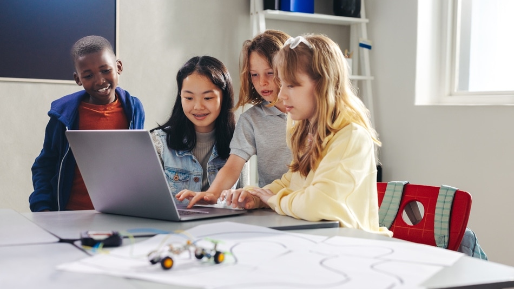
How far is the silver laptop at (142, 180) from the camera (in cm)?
121.7
